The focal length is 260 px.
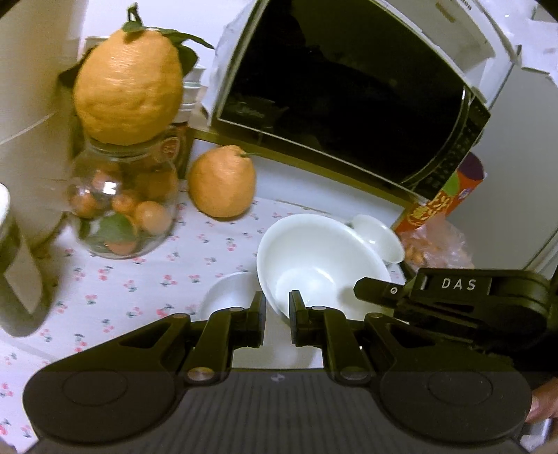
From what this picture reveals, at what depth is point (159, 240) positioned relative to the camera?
277 millimetres

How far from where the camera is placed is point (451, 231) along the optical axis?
0.63 metres

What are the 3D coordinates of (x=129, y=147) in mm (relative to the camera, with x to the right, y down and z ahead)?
(-124, -75, 183)

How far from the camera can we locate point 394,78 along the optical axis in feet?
0.92

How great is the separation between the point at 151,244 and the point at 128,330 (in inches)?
4.02

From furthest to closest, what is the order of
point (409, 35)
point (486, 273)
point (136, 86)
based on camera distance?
point (409, 35) > point (136, 86) > point (486, 273)

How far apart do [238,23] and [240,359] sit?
1.355 ft

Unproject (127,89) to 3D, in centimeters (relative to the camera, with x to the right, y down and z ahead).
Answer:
(-10.0, -9.9, 13.2)

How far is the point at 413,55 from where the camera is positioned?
0.839ft

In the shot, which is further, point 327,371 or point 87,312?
point 87,312

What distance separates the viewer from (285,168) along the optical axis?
1.408ft

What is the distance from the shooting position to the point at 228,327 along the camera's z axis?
87 mm

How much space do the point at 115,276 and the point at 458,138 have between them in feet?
1.81

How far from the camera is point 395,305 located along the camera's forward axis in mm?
160

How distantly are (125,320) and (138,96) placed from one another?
0.19m

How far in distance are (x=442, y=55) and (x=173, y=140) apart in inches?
16.30

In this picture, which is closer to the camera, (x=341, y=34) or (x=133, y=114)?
(x=133, y=114)

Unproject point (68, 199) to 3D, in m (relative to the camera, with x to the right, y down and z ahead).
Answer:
(-0.188, -0.034, 0.177)

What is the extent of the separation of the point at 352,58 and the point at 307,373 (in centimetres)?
34.4

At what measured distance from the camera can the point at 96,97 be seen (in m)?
0.13

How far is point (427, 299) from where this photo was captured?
0.12 m

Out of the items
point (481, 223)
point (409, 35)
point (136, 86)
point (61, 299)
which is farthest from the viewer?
point (481, 223)

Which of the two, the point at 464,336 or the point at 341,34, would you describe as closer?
the point at 464,336
